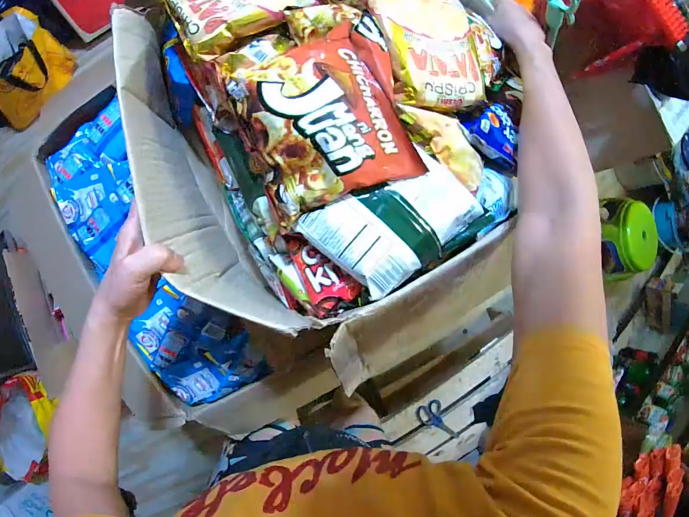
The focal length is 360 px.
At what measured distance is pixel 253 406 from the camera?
56.6 cm

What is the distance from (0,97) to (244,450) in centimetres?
165.7

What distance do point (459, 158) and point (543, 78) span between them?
126 millimetres

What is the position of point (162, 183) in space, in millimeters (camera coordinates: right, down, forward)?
(-170, -72, 306)

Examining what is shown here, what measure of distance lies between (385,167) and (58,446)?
404mm

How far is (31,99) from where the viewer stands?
0.909 meters

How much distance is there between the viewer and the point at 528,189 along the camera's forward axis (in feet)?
0.952

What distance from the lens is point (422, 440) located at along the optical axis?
90.0cm

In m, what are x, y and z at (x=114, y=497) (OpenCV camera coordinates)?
(-0.218, 0.237, 0.244)

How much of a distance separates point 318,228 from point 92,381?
0.250 m

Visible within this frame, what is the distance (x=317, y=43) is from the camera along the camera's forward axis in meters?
0.259

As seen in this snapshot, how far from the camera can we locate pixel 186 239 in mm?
333

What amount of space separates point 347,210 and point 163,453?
4.099 feet

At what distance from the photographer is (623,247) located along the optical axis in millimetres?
1132

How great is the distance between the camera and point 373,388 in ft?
3.589

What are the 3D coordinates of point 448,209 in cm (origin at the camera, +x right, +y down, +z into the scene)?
(9.4, -4.4, 31.5)

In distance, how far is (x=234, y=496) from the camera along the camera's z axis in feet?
0.812
